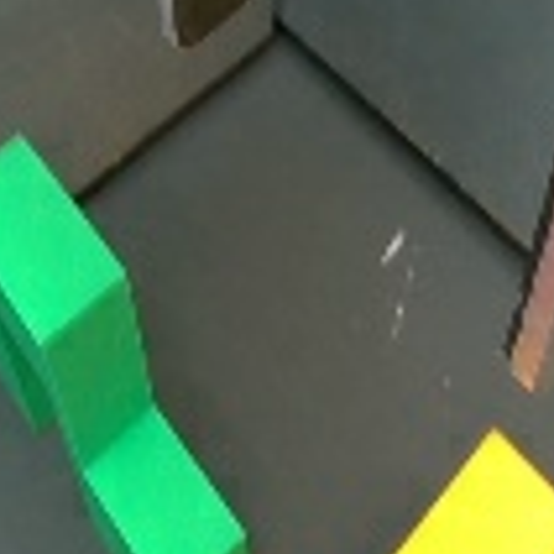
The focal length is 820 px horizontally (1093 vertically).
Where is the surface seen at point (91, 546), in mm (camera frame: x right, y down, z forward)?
(-70, 77, 311)

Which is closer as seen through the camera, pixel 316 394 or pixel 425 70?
pixel 316 394

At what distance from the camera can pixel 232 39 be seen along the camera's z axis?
1.412 feet

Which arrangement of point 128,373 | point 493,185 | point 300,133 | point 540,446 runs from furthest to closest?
point 300,133
point 493,185
point 540,446
point 128,373

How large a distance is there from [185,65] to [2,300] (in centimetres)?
18.6

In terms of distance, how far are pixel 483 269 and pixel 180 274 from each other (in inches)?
5.41

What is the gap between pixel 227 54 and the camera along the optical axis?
0.428 metres

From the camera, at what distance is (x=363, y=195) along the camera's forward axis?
0.393m

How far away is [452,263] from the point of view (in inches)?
14.65

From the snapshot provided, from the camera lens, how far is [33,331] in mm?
235

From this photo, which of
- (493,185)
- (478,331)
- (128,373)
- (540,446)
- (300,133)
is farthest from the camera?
(300,133)

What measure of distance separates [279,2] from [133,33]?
94 mm

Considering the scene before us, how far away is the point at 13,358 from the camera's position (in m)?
0.306

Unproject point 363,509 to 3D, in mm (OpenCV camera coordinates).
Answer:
(34, 68, 315)

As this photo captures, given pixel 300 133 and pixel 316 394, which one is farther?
pixel 300 133

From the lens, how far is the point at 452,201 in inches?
15.37

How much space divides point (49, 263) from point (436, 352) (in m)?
0.172

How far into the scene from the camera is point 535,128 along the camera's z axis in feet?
1.202

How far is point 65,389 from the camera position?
0.250 meters

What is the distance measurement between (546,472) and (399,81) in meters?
0.166

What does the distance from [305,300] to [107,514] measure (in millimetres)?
126

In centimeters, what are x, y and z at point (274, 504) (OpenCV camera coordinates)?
(-0.1, 6.7, 31.7)

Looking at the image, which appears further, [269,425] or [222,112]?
[222,112]
